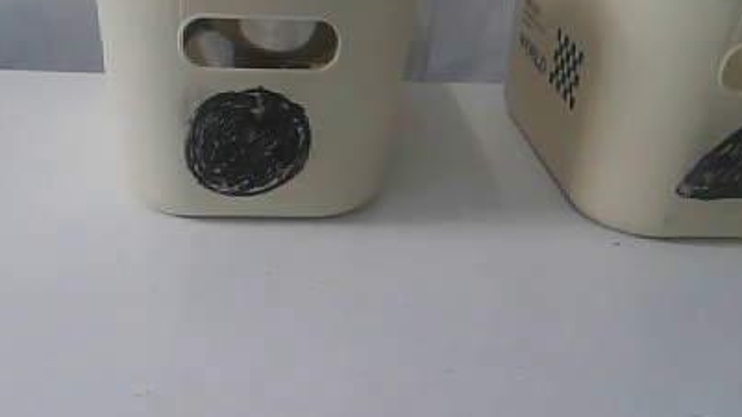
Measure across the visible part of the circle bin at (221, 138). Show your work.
Physical span ≈ 15.7 cm
Edge pixels: (104, 54), (408, 54)
Span in pixels = 408 − 104 = 304 px
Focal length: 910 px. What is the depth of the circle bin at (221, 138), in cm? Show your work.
Depth = focal length × physical span ÷ span in pixels = 910 × 15.7 ÷ 304 = 47.0 cm
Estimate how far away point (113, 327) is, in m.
0.430
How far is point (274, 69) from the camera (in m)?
0.455
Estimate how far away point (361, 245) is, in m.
0.500
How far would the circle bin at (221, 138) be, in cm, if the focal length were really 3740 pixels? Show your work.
Depth = focal length × physical span ÷ span in pixels = 3740 × 15.7 ÷ 304 = 193.2 cm
